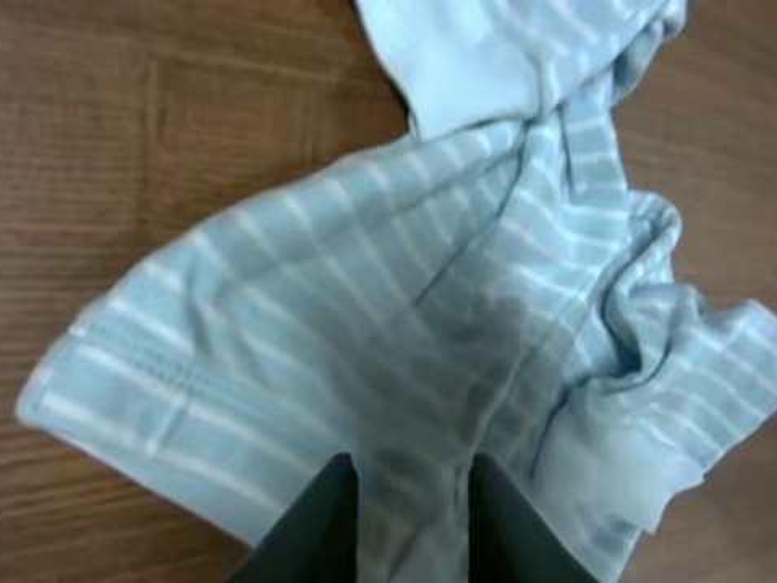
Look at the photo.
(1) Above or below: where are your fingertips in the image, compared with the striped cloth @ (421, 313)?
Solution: Below
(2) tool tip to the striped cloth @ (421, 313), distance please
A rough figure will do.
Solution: Roughly 6 centimeters
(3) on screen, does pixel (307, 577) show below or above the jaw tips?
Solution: Below
